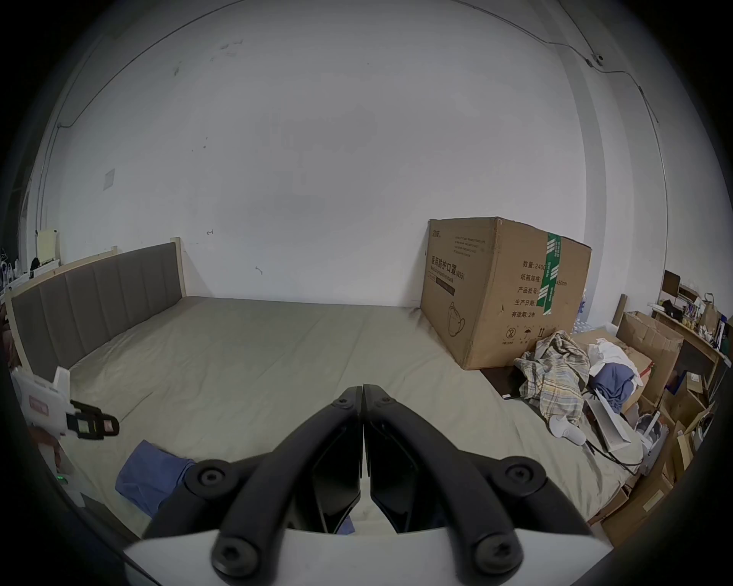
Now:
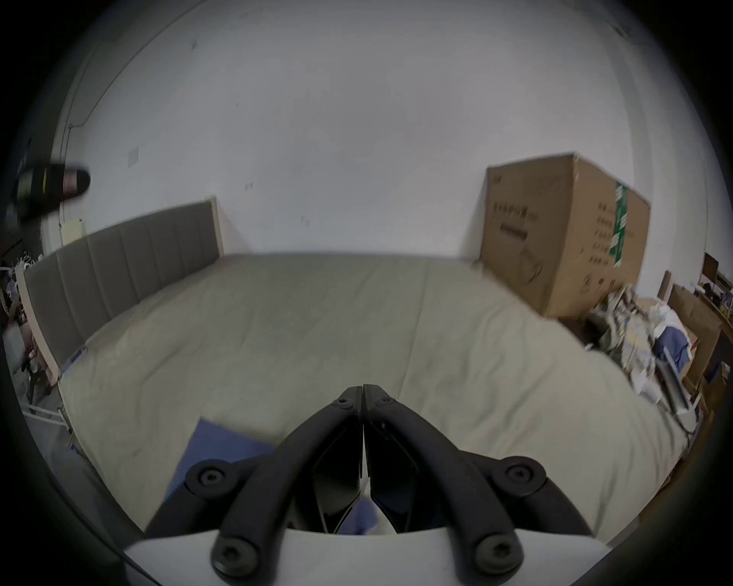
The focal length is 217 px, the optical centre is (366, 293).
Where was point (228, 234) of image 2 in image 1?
[190, 277]
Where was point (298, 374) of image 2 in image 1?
[241, 418]
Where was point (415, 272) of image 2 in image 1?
[351, 325]
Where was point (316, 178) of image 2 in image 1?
[270, 230]
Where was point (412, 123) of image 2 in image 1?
[359, 179]
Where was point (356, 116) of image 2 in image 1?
[309, 172]
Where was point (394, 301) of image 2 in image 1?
[324, 357]
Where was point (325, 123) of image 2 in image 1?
[281, 176]
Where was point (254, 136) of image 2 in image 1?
[218, 182]
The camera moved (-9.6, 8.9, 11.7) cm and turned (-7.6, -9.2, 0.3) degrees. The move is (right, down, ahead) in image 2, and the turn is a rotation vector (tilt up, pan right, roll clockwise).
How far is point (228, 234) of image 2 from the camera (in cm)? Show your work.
Same point in image 1: (190, 277)
Lens distortion: too large to triangulate
Depth by eye ≈ 115.2 cm
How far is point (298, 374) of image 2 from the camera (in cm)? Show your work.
Same point in image 1: (241, 418)
Lens distortion: too large to triangulate
Depth by eye ≈ 32.7 cm
